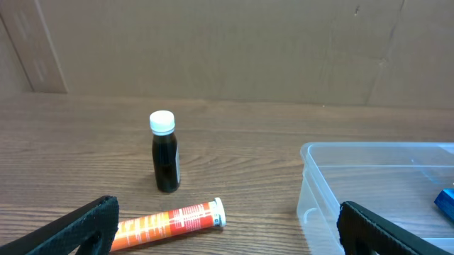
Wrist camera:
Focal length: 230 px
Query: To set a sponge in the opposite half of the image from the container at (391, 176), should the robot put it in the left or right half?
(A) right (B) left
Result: (B)
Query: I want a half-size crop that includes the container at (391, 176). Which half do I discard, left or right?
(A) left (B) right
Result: (A)
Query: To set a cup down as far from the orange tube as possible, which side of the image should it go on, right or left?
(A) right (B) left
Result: (A)
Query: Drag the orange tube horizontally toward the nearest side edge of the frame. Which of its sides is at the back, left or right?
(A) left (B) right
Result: (B)
